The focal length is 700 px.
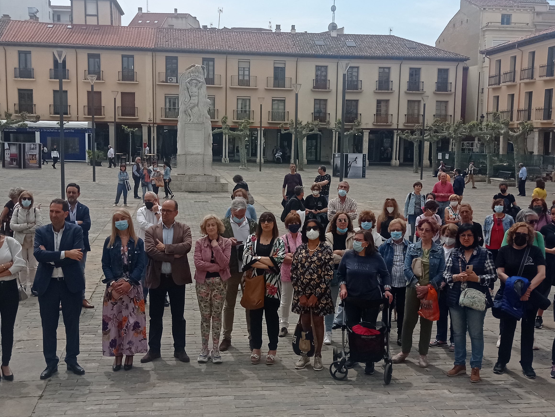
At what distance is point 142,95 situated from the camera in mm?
56095

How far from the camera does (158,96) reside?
2210 inches

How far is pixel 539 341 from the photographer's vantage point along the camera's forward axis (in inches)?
333

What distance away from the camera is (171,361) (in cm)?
733

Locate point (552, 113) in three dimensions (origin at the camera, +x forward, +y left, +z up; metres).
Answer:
(43.05, -16.79, 5.77)

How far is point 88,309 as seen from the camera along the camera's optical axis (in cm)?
926

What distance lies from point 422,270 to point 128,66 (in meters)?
51.6

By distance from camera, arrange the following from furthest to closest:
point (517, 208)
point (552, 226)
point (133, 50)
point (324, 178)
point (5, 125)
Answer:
point (133, 50), point (5, 125), point (324, 178), point (517, 208), point (552, 226)

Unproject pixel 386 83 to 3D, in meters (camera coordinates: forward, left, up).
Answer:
(57.62, -8.95, 10.19)

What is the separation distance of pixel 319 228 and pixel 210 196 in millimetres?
17905

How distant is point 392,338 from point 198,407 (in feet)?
9.94

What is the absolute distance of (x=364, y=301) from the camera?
6.74m

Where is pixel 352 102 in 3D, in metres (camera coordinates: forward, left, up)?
(57.70, -6.13, 8.66)

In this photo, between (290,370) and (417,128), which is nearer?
(290,370)

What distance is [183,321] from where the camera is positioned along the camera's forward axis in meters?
7.35

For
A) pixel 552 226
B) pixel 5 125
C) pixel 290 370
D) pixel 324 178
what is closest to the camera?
pixel 290 370

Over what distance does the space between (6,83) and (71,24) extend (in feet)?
26.2

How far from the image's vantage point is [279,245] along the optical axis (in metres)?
7.31

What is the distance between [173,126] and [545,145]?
2825 centimetres

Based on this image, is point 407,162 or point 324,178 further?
point 407,162

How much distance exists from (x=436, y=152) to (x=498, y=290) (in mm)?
44217

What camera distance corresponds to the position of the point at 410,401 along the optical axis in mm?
6342
